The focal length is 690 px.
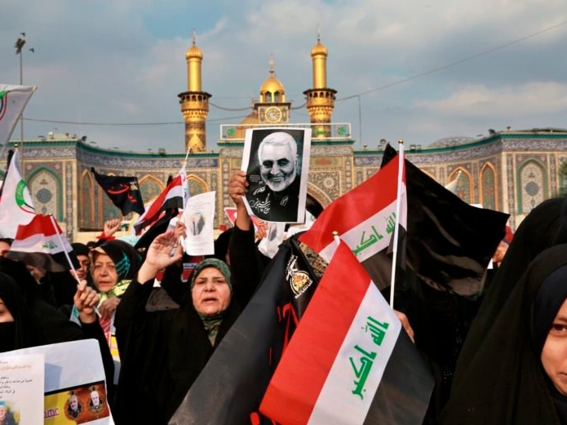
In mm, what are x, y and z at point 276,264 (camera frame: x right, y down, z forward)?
(-23, 184, 2420)

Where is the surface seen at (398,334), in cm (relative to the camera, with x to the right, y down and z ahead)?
(33, 35, 196)

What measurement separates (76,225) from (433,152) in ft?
47.3

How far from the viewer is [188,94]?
28.9m

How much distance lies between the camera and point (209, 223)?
5803 millimetres

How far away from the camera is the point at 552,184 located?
1043 inches

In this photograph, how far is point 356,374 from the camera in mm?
1891

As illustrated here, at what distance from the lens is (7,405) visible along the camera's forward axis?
2062 millimetres

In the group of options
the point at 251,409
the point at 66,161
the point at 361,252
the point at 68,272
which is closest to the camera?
the point at 251,409

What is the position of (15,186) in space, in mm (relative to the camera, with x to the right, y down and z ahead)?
(-2239, -218, 5732)

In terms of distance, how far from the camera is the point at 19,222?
5436 millimetres

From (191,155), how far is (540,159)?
1357 cm

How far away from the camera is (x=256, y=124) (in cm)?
3161

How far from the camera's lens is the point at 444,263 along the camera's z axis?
10.6 ft

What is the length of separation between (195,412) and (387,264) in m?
1.34

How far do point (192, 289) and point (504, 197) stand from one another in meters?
24.6

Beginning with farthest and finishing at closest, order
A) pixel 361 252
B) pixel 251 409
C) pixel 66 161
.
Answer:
pixel 66 161 > pixel 361 252 > pixel 251 409

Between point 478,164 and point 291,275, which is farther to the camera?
point 478,164

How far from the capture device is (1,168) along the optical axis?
25.3 m

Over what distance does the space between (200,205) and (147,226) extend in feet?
3.38

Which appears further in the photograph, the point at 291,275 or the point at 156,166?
the point at 156,166

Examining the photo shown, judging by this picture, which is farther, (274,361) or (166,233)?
(166,233)

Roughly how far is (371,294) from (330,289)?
0.13 meters
